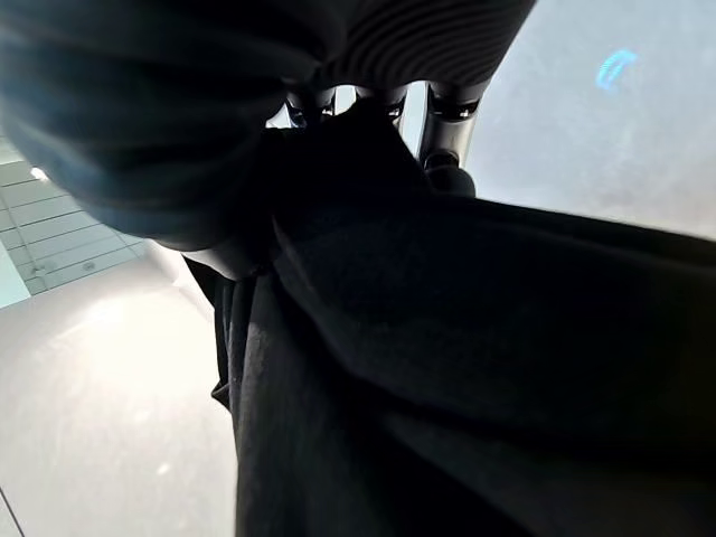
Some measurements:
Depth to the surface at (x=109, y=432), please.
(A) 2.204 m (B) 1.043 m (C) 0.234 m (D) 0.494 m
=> (B) 1.043 m
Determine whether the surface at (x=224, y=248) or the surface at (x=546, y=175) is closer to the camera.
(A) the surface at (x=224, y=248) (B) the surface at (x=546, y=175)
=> (A) the surface at (x=224, y=248)
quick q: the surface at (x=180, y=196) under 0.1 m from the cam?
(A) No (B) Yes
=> (B) Yes
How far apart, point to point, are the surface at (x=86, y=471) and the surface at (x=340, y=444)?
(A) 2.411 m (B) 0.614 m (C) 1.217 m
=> (C) 1.217 m
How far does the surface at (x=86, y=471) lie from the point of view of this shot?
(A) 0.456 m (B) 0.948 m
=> (B) 0.948 m
